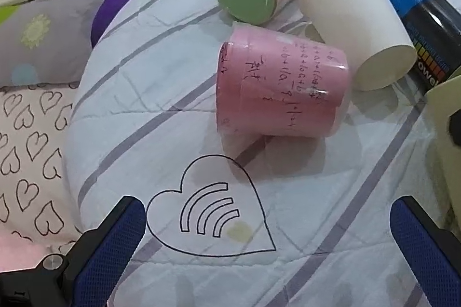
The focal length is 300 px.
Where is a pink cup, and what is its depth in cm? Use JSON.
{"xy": [282, 91], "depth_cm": 14.3}
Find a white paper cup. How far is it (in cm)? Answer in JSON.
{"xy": [357, 23], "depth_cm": 18.3}
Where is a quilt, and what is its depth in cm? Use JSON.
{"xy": [215, 211], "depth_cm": 15.2}
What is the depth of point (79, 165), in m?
0.166
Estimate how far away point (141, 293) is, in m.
0.123
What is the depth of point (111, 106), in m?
0.191
